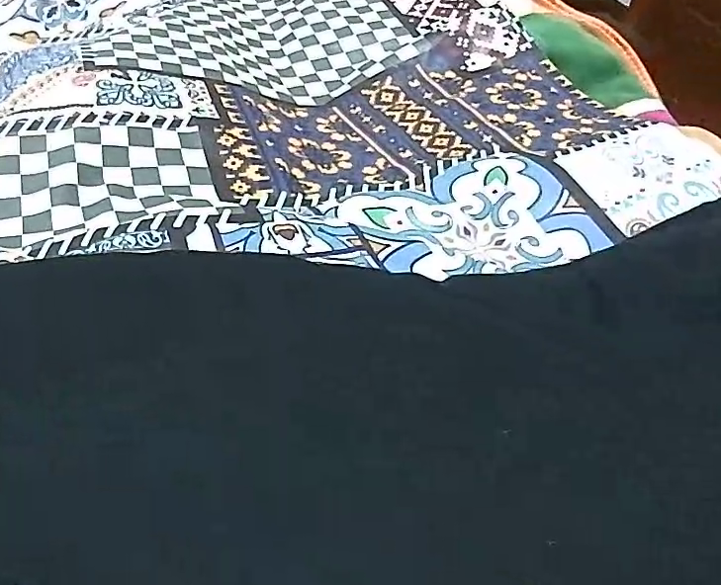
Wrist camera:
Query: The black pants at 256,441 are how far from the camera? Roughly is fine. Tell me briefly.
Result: Around 0.15 m.
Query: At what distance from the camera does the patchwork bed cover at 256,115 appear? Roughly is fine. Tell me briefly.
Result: Depth: 0.37 m.
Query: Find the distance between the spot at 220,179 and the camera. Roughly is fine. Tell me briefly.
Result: Looks like 0.32 m.
